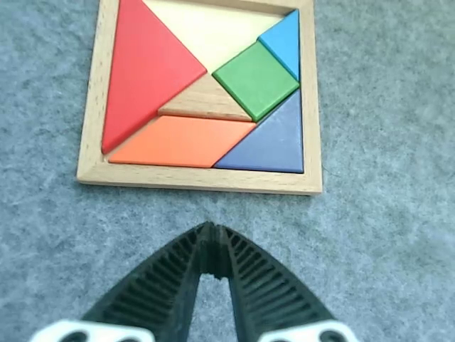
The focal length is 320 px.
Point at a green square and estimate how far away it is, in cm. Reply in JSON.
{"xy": [254, 78], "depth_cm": 17.8}
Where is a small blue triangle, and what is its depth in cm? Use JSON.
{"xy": [280, 39], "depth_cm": 18.8}
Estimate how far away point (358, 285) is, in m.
0.173
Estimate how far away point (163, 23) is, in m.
0.179
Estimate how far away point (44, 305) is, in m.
0.143
